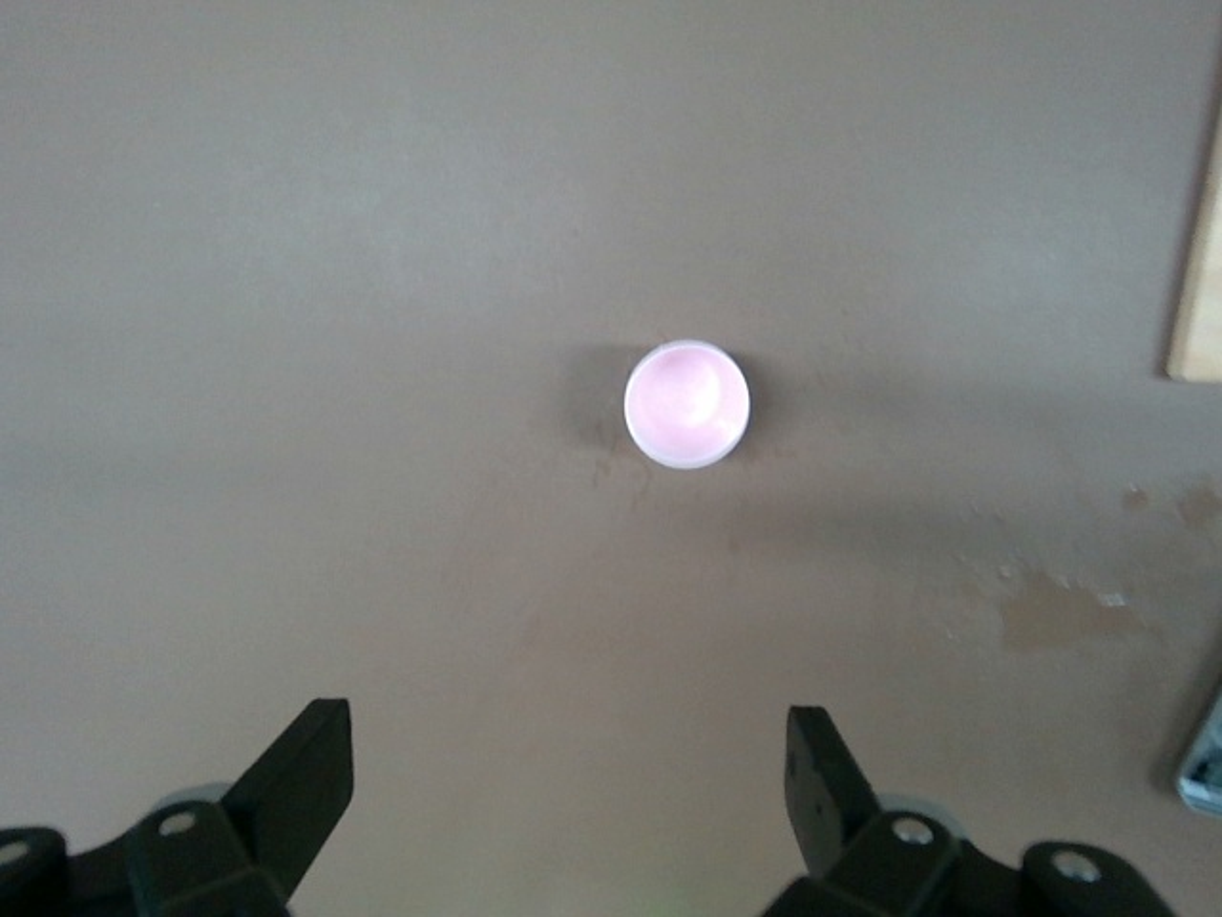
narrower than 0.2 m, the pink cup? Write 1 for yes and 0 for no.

1

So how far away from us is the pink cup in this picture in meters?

0.514 m

